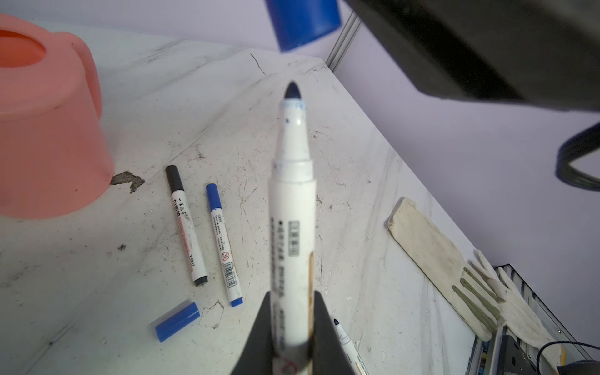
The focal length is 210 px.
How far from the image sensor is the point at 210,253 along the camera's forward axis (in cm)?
24.0

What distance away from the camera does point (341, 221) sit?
354 mm

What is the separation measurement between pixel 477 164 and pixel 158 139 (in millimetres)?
664

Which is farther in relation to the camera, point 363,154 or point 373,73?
point 373,73

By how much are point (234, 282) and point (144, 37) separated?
16.42 inches

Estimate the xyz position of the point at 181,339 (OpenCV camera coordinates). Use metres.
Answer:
(-0.103, 0.132, 0.192)

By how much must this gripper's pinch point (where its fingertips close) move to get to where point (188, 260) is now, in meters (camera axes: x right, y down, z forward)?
(-0.110, 0.023, 0.126)

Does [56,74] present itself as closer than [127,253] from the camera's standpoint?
Yes

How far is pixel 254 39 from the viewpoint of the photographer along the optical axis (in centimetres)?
50.0

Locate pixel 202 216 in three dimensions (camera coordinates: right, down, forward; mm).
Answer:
(-112, 36, 257)

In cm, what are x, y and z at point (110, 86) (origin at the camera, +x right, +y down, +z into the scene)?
(-25.4, -12.6, 29.1)

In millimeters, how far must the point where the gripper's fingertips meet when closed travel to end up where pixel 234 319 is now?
159

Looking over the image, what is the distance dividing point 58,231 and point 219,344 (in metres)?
0.178

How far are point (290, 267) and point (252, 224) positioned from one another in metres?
0.232

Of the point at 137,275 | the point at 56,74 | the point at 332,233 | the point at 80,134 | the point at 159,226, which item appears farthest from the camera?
the point at 332,233

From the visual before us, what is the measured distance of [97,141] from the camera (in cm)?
19.2

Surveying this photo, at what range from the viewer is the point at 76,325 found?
16.9 cm

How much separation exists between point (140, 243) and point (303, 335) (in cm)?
22.3

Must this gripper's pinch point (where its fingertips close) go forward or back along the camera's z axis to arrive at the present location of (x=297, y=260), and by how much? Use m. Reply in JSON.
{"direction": "back", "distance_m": 0.037}

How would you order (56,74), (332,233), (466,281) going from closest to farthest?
(56,74) < (332,233) < (466,281)

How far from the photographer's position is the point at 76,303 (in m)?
0.175

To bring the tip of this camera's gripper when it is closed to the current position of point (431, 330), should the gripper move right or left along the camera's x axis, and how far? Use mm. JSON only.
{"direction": "right", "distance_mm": 209}

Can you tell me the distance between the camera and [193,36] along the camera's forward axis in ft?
1.386

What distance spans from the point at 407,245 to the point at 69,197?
1.535ft

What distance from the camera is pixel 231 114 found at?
36.6cm

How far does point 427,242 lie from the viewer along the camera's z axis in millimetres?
417

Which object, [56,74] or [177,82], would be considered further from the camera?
[177,82]
